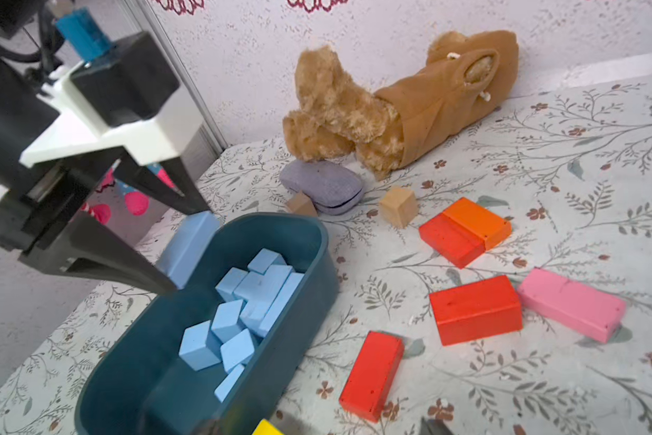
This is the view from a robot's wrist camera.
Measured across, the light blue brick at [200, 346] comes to 3.7 cm.
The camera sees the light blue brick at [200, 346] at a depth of 34.0 cm.
